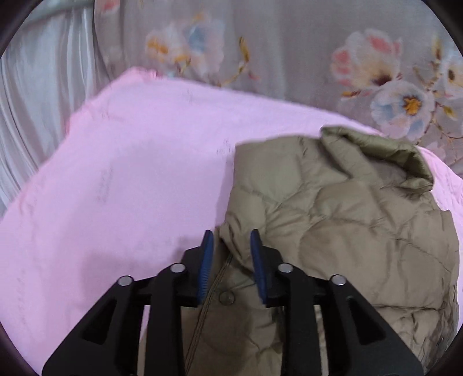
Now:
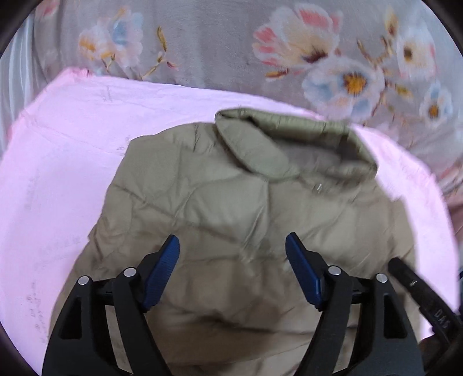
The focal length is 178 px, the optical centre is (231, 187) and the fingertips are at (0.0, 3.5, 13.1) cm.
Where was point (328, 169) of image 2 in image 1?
[402, 182]
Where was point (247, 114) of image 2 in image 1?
[345, 132]
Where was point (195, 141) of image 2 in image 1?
[302, 151]
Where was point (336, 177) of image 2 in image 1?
[407, 189]
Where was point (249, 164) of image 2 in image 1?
[354, 174]
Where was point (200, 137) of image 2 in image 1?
[307, 148]
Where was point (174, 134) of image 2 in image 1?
[283, 143]
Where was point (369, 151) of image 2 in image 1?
[429, 168]
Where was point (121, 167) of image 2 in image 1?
[242, 170]
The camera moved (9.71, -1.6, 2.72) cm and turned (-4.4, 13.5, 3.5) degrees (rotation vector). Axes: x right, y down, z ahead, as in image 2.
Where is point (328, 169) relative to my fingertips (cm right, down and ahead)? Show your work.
Match in image 1: (402, 182)
Lens distortion: too large to triangulate
Estimated depth: about 23.4 cm
Right of the camera: about 14.3 cm
Down from the camera: about -2.6 cm
Offset = (right, down, depth) - fingertips = (14.3, -2.6, 23.4) - (0.0, 3.5, 13.1) = (14.3, -6.1, 10.3) cm
Between the fingers? no
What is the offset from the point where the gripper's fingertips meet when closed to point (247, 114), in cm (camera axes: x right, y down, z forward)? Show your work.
Match in image 1: (345, 132)
Lens distortion: too large to triangulate
Estimated depth: about 23.7 cm
Right of the camera: about 2.3 cm
Down from the camera: about -10.4 cm
Offset = (right, down, depth) - fingertips = (2.3, -10.4, 23.7) - (0.0, 3.5, 13.1) = (2.3, -13.9, 10.6) cm
Between the fingers? no
